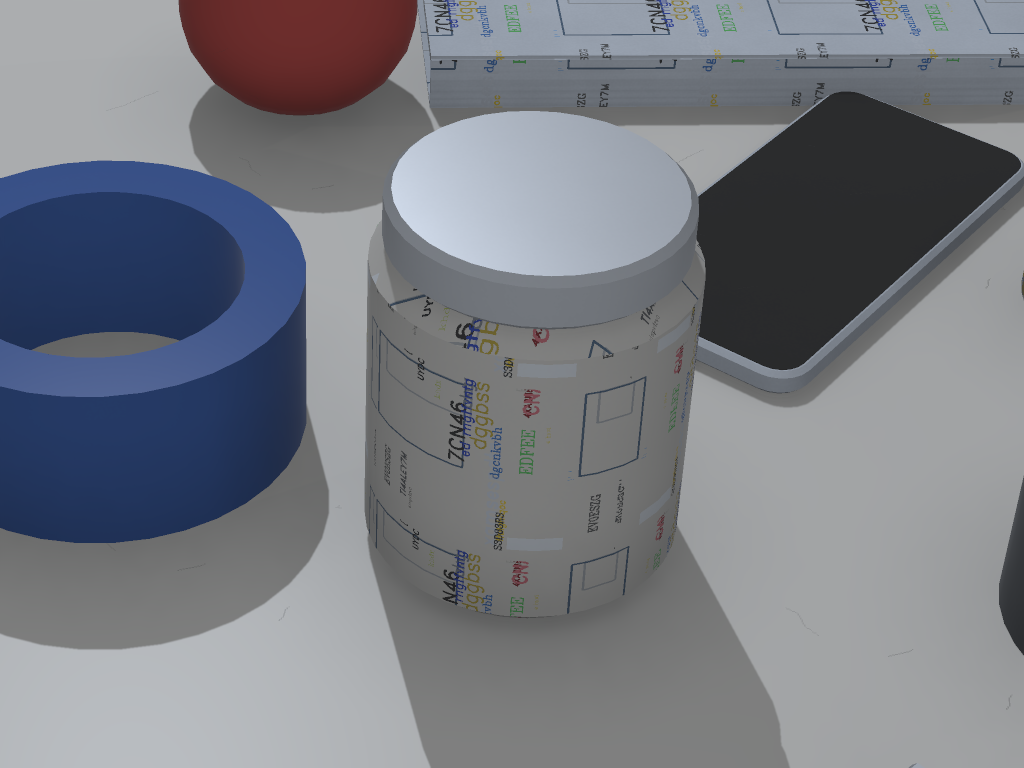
**Give the depth of the jar at 530,361 relative to the camera.**
56.0 cm

**How far is the spot at pixel 437,550 from where the picture was taken?**
60.4 cm

**Between the spot at pixel 440,691 and the phone at 834,232, which is at greater depth?**
the phone at 834,232

**Please determine how far apart the phone at 834,232 and the jar at 530,361 are.**
21.4 cm

**Which one's nearer, the spot at pixel 277,721 or the spot at pixel 905,236?**
the spot at pixel 277,721

**If you measured straight from the spot at pixel 950,11 to the spot at pixel 905,236 with a ruler, what would you get?**
12.7 cm

